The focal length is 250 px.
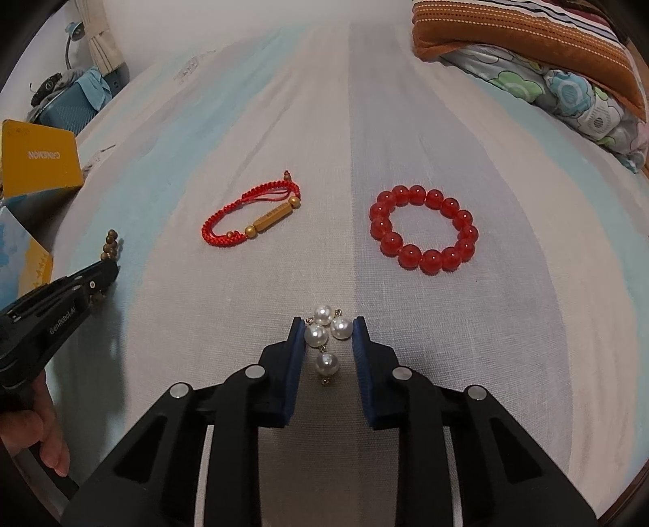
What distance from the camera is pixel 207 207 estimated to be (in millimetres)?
179

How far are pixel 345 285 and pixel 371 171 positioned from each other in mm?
105

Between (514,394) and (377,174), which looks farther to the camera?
(377,174)

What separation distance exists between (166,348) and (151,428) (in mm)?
95

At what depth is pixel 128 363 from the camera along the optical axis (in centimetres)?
11.5

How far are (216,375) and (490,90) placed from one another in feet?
2.190

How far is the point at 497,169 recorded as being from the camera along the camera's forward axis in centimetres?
19.7

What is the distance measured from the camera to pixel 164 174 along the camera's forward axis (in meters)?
0.218

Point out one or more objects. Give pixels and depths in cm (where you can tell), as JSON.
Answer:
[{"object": "red cord bracelet", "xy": [254, 215]}, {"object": "pearl earrings", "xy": [315, 335], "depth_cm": 12.0}, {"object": "red bead bracelet", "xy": [424, 229]}]

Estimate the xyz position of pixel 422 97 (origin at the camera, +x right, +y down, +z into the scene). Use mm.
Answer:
(138, -256, 302)

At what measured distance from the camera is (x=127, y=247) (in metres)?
0.163

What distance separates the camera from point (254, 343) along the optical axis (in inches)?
4.88

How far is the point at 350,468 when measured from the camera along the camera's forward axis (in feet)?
0.293

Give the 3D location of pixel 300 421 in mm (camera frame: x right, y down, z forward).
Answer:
(-15, 76, 102)

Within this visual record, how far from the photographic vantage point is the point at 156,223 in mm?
175

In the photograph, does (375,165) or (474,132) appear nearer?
(375,165)

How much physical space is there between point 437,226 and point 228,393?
0.511 feet

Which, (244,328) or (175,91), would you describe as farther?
(175,91)
